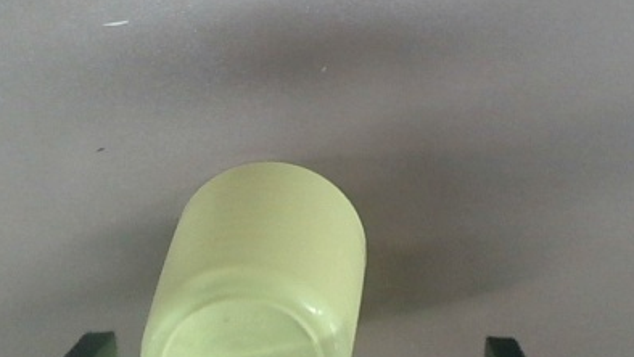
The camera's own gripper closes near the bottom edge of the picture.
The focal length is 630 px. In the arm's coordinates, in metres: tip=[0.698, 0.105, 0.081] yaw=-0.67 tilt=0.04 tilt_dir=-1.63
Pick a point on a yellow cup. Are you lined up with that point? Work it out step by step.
Yellow cup: at (258, 330)
Spot straight below the gripper: (307, 350)
Gap right in the image ≈ -0.013 m
Gap up in the image ≈ 0.006 m
Image right, in the arm's axes = (cos(yaw), sin(yaw)) = (cos(-0.67), sin(-0.67)) = (0.784, -0.621)
Image up, in the arm's axes = (-sin(yaw), cos(yaw)) = (0.621, 0.784)
Move = gap right × image right + gap up × image up = -0.013 × (0.784, -0.621) + 0.006 × (0.621, 0.784) = (-0.006, 0.013) m
Goal = tip + move = (0.698, 0.105) + (-0.006, 0.013) = (0.692, 0.118) m
Distance to move = √((-0.006)² + 0.013²) = 0.014 m
Lined up (within 0.02 m)? 0.014 < 0.02, so yes
